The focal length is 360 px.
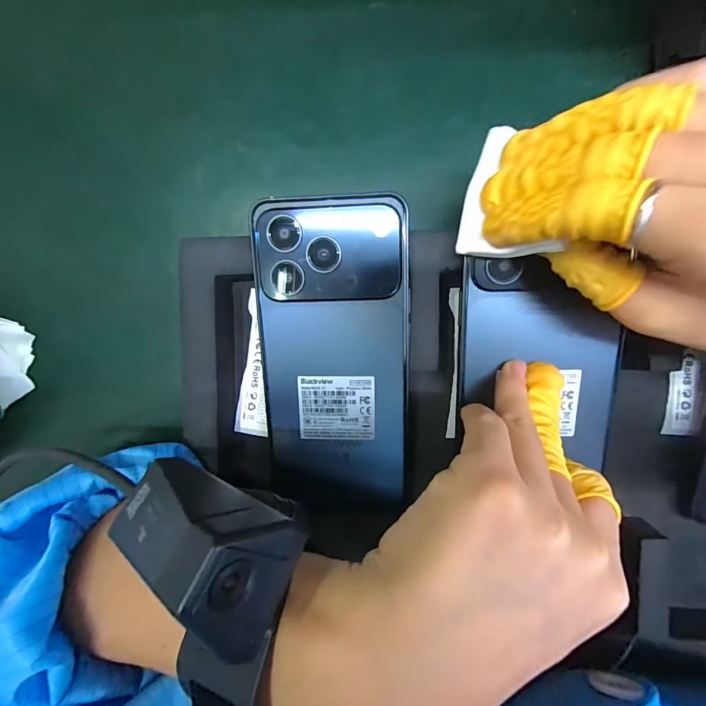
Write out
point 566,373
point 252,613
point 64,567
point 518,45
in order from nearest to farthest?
point 252,613 → point 64,567 → point 566,373 → point 518,45

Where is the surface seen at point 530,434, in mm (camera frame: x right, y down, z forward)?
(68, 31, 138)

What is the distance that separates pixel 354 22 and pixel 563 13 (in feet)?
0.37

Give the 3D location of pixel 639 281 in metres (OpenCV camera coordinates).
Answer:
(0.098, -0.025, 0.124)

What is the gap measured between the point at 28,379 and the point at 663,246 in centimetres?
33.3

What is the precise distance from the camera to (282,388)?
18.9 cm

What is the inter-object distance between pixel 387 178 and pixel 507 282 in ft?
0.31

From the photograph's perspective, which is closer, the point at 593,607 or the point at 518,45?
the point at 593,607

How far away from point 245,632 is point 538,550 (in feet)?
0.26

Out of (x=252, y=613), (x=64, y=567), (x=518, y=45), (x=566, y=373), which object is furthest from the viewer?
(x=518, y=45)

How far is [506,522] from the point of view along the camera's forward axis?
104 mm

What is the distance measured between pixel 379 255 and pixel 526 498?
0.12m

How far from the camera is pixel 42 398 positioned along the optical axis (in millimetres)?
237

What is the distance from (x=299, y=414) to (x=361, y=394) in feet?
0.12

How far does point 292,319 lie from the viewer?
0.596 ft

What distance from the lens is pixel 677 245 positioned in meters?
0.10

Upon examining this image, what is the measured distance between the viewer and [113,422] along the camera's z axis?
0.936 ft

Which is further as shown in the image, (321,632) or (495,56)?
(495,56)

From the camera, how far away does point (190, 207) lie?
8.82 inches

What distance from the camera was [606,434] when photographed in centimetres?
18.0

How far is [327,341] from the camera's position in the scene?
18.5cm

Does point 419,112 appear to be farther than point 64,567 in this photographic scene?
Yes

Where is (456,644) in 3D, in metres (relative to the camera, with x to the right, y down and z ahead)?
(0.028, 0.079, 0.097)
